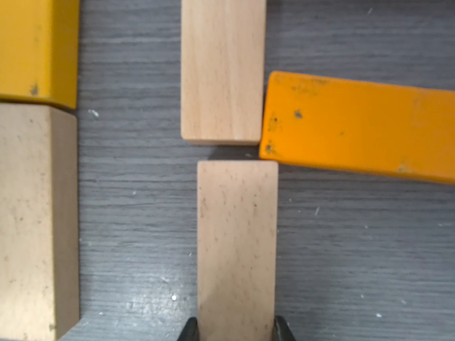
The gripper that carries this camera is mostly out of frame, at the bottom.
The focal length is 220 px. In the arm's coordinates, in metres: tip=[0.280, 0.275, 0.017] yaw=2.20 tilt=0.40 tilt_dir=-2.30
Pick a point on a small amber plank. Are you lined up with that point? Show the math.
Small amber plank: pixel (430, 135)
Where the gripper would land: (241, 327)
Error right in the image ≈ 0.067 m
Error up in the image ≈ 0.073 m
Image right, in the arm's axes = (cos(yaw), sin(yaw)) = (cos(2.20), sin(2.20)) = (-0.589, 0.808)
Image up, in the arm's axes = (-sin(yaw), cos(yaw)) = (-0.808, -0.589)
Move = error right · image right + error up · image up = 0.067 · (-0.589, 0.808) + 0.073 · (-0.808, -0.589) = (-0.098, 0.011) m
Target = tip + move = (0.280, 0.275) + (-0.098, 0.011) = (0.182, 0.286) m
Length of the move = √((-0.098)² + 0.011²) = 0.099 m
Lined up (within 0.02 m)? 0.099 ≥ 0.02, so no
